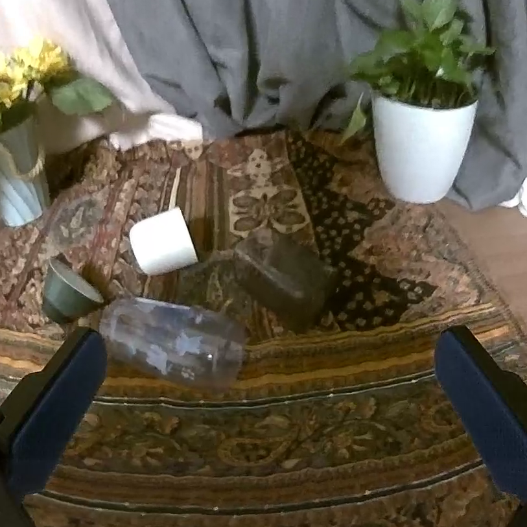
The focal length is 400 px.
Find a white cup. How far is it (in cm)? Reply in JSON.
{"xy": [161, 241], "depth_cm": 42.2}
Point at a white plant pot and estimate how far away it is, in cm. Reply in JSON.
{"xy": [420, 145], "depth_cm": 45.6}
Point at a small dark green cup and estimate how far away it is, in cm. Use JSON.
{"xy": [67, 297], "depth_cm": 36.8}
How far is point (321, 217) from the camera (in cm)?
51.7
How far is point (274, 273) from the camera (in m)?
0.379
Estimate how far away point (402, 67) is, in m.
0.430
